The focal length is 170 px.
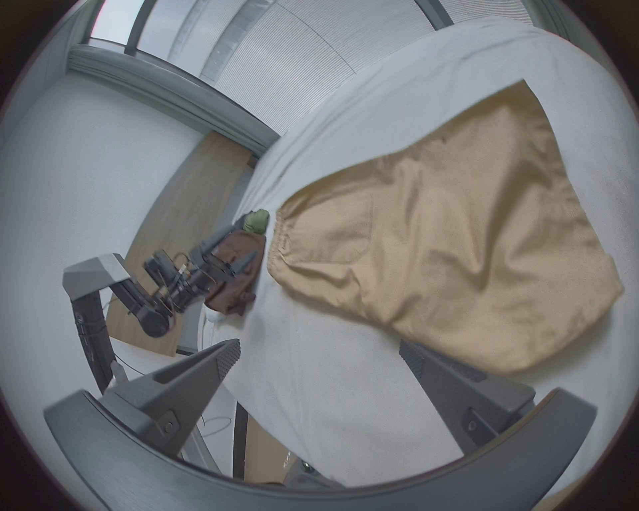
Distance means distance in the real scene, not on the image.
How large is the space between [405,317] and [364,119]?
473 mm

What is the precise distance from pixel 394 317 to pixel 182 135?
1655mm

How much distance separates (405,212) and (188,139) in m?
1.574

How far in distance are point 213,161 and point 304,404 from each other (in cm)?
139.1

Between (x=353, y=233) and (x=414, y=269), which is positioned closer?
(x=414, y=269)

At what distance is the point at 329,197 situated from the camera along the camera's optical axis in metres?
0.290

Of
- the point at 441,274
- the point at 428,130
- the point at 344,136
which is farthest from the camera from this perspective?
the point at 344,136

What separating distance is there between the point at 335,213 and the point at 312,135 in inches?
20.72

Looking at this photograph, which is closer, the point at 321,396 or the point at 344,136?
the point at 321,396

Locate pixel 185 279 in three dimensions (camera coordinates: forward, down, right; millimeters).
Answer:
(272, 45, -250)

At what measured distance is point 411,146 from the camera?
0.679 feet

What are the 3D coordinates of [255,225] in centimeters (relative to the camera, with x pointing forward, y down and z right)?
(54.7, -10.1, -21.0)

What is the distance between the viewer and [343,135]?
1.351 feet

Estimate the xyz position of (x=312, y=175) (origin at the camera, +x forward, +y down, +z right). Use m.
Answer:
(0.442, -0.218, -0.017)

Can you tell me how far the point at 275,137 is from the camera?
1.150m

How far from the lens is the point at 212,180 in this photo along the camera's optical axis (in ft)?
3.221

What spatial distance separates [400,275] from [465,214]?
0.305 ft

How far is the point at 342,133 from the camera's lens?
0.420 metres

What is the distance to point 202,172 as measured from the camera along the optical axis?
3.092 feet

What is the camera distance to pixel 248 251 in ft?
1.680

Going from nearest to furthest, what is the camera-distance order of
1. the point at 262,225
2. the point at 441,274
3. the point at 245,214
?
the point at 441,274 < the point at 262,225 < the point at 245,214

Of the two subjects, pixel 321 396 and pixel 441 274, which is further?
pixel 321 396

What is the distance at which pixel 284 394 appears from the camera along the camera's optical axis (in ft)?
0.768
